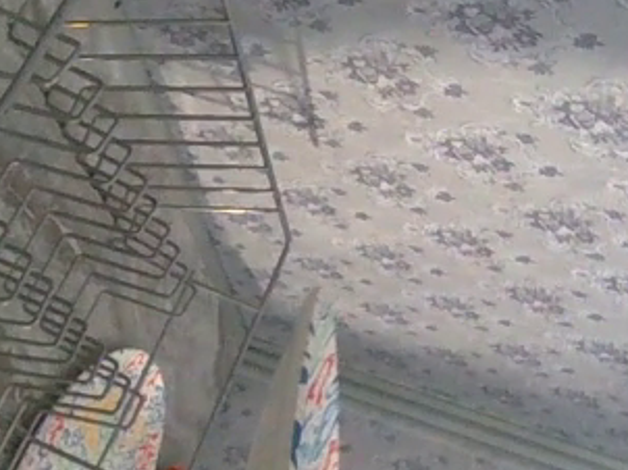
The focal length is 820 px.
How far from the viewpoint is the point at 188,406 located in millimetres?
838

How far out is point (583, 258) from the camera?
621mm

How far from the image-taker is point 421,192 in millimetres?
622

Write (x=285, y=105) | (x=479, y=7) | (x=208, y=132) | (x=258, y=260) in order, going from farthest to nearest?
(x=258, y=260) → (x=208, y=132) → (x=285, y=105) → (x=479, y=7)

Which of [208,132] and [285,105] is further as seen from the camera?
[208,132]

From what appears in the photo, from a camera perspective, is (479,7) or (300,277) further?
(300,277)

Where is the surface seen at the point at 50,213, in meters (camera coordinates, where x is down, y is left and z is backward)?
(-0.014, 0.163, -0.494)

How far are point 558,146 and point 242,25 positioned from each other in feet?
0.689

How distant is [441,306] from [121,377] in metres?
0.304

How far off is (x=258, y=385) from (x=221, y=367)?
13.5 cm

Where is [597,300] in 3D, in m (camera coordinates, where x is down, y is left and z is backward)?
(0.052, -0.218, -0.661)

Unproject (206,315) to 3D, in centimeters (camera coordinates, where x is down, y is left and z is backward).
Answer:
(8.1, 10.8, -81.3)

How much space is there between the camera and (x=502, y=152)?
0.552 meters

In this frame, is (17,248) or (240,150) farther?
(240,150)

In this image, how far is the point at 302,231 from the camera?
0.740m

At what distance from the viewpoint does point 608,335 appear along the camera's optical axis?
2.304ft

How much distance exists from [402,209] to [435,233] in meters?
0.036

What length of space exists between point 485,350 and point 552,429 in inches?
6.95

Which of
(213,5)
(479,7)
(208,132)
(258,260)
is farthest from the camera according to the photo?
(258,260)

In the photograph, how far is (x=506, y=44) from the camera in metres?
0.472

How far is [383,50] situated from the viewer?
0.509 metres

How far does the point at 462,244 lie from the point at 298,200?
13.8 centimetres

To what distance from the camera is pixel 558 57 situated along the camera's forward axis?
46.7cm
